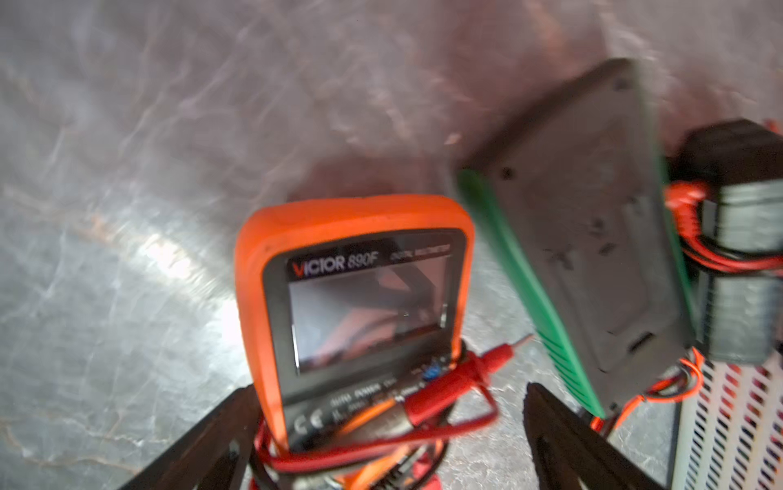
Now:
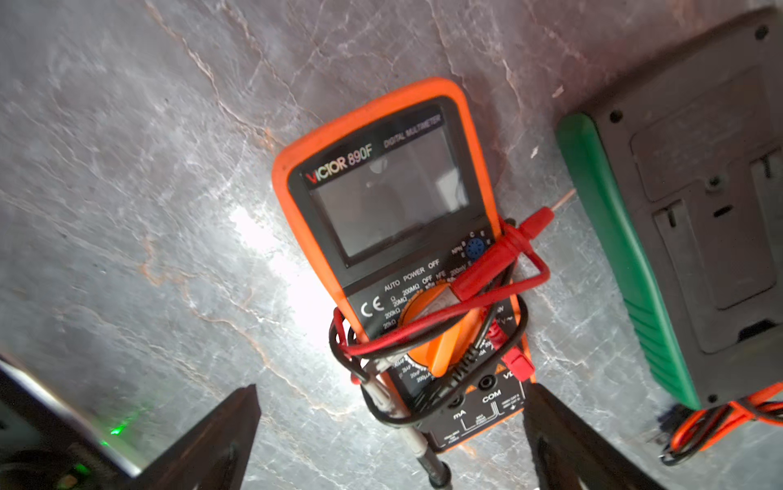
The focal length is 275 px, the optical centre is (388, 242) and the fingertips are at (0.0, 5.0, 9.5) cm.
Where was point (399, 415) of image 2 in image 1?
out of view
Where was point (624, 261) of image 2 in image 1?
[531, 302]
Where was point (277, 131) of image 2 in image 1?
[112, 218]
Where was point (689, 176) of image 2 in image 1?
[576, 222]
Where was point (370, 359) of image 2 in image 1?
[290, 476]
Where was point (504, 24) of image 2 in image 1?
[385, 70]
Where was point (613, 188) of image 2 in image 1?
[514, 241]
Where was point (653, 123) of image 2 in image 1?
[542, 176]
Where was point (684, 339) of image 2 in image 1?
[588, 364]
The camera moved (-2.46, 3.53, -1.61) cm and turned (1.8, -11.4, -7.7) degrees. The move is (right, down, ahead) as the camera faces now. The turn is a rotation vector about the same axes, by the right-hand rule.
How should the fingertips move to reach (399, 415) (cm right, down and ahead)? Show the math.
Match in image 1: out of view, so can't triangulate
Estimated depth ≈ 14.1 cm
Right of the camera ≈ 0.6 cm
Down from the camera ≈ 8.3 cm
Offset = (right, down, depth) - fingertips = (0.6, 8.3, 14.1) - (0.0, 5.0, 9.5) = (0.6, 3.3, 4.6) cm
Between the fingers? no
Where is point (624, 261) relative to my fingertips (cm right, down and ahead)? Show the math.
Match in image 1: (531, 302)
Lens distortion: small
Corrected for the turn = (531, 302) rotated by (-1.8, 11.4, 7.7) degrees = (599, 345)
Shift in y = 345 - 261 = 84 px
Pixels from centre = 345 - 242 = 103 px
Depth = (focal length × move down - pixels from centre × move ahead) / shift = (275 × 3.53 - 103 × (-1.61)) / 84 = (970.75 - (-165.83)) / 84 = 1136.58 / 84 = 13.5 cm
Right of the camera = (x - centre x) × depth / focal length = (624 - 388) × 13.5 / 275 = 11.6 cm
Down from the camera = (y - centre y) × depth / focal length = (261 - 242) × 13.5 / 275 = 0.9 cm
Offset = (right, down, depth) - fingertips = (11.6, 0.9, 13.5) - (0.0, 5.0, 9.5) = (11.6, -4.1, 4.0) cm
Between the fingers? no
